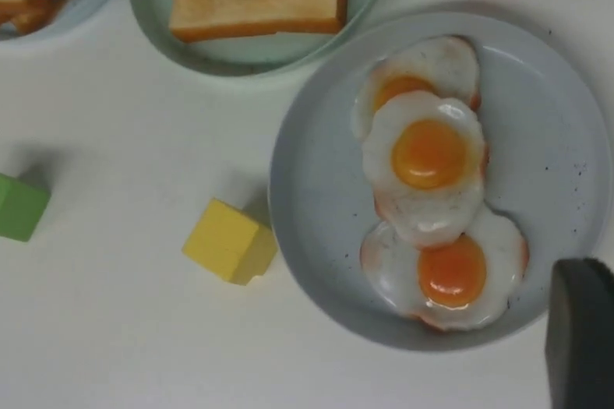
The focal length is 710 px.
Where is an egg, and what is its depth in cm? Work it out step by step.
Location: (446, 285)
Edge pixels: (370, 284), (528, 260)
Apparent span = sqrt((528 - 370)**2 + (284 - 260)**2) = 160 px
Real span ~ 8.5 cm
Distance from the camera = focal length * real span / apparent span = 710 * 8.5 / 160 = 37.7 cm
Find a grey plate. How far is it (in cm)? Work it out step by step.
Location: (540, 114)
Edge pixels: (330, 316), (546, 45)
Apparent span = sqrt((546 - 330)**2 + (316 - 45)**2) = 347 px
Real span ~ 18.8 cm
Distance from the camera = focal length * real span / apparent span = 710 * 18.8 / 347 = 38.5 cm
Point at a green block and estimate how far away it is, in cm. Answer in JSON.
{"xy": [0, 203], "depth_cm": 43.9}
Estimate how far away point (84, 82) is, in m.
0.493
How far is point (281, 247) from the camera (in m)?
0.394
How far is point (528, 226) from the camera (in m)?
0.372
